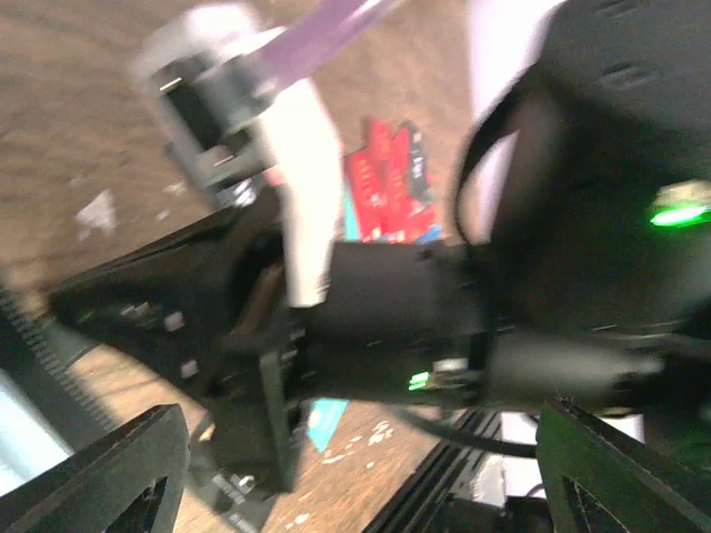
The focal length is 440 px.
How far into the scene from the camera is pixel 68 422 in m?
0.171

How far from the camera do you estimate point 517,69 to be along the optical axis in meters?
0.721

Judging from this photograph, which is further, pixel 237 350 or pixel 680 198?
pixel 237 350

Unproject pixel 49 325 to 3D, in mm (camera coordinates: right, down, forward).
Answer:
(-120, 22, 167)

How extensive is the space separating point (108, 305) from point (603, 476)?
150 millimetres

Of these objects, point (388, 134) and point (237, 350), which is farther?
point (388, 134)

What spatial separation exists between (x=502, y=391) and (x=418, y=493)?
383 mm

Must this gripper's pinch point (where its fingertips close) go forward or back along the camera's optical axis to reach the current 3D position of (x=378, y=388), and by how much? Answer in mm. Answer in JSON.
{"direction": "forward", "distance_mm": 39}

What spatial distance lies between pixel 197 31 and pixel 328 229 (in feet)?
0.186

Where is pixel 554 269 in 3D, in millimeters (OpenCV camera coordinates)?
(42, 0, 93)

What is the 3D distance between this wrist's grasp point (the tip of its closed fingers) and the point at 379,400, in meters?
0.045

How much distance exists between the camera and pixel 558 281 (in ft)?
0.308

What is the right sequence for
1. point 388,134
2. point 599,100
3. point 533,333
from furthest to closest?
point 388,134, point 533,333, point 599,100

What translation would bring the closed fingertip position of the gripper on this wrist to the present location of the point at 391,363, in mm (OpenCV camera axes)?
(9, -7, 34)

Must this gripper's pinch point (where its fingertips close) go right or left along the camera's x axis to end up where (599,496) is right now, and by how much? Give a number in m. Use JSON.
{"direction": "right", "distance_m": 0.039}

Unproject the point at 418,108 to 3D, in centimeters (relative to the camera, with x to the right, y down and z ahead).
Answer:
(6.7, -18.7, 50.1)

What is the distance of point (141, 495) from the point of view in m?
0.080

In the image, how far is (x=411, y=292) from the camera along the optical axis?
0.426 feet

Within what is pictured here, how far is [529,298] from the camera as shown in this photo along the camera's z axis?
0.341 feet

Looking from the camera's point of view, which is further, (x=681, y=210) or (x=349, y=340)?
(x=349, y=340)

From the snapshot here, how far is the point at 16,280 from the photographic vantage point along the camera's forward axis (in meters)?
0.158

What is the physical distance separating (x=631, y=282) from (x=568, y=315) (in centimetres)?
1.7

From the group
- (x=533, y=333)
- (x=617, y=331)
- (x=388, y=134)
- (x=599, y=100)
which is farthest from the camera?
(x=388, y=134)

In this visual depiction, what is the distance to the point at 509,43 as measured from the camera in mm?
726

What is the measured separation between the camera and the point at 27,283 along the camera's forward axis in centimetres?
16.1

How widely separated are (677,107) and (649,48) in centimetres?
1.6

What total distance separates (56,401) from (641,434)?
21.0 cm
